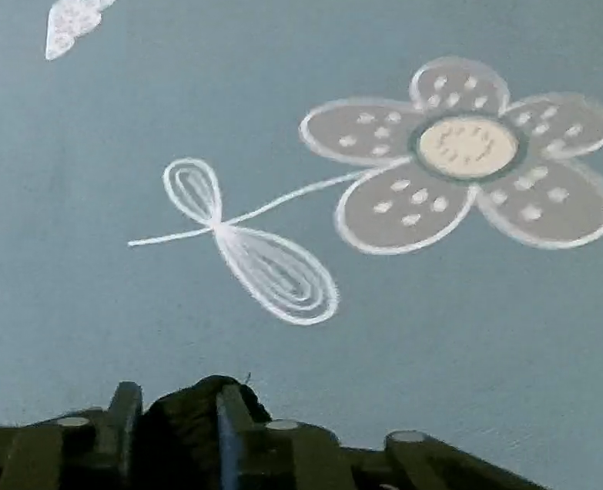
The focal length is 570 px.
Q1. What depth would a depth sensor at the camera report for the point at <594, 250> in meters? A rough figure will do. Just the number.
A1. 0.22

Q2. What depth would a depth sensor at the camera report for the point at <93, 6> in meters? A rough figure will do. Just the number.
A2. 0.47

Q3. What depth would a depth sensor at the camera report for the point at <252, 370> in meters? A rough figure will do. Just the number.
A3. 0.21

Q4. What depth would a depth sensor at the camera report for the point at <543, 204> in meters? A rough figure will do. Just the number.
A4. 0.24

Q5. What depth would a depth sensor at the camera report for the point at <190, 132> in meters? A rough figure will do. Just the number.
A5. 0.31

